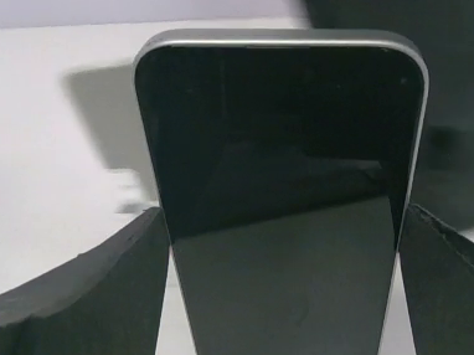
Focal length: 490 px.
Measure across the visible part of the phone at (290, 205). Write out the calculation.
Physical size ≈ 6.8 cm
Edge pixels: (161, 205), (406, 205)
Apparent size = 406 − 161 = 245 px
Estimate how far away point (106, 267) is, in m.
0.097
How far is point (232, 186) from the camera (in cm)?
13.1
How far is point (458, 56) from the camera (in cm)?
16.7
